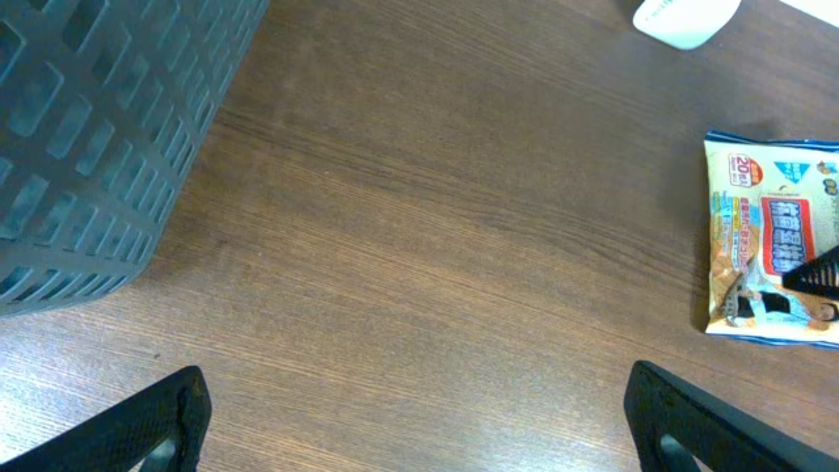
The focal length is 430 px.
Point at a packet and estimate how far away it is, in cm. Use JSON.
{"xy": [774, 177], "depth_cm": 44.0}
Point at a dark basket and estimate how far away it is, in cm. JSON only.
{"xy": [118, 66], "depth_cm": 18.6}
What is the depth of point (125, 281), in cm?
30.0
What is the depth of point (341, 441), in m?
0.34
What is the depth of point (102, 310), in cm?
32.3
